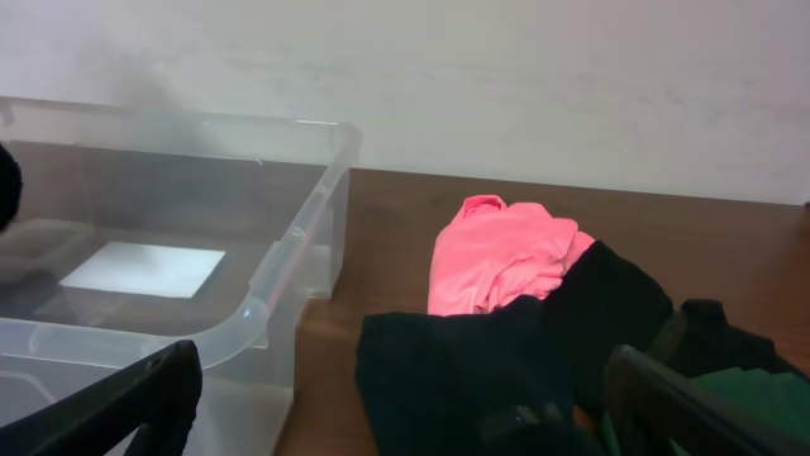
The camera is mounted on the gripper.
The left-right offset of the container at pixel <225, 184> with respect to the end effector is 0.172 m left.
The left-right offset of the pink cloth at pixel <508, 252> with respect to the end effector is 0.089 m right.
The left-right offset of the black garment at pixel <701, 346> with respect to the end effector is 0.194 m right.
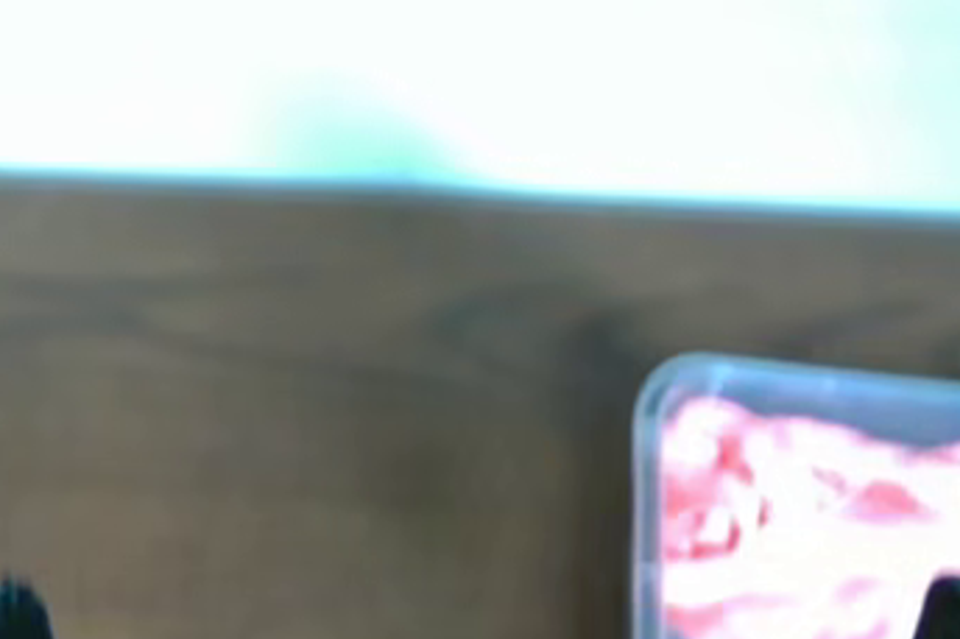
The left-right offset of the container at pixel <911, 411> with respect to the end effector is 0.177 m right.
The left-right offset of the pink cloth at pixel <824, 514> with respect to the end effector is 0.142 m right.
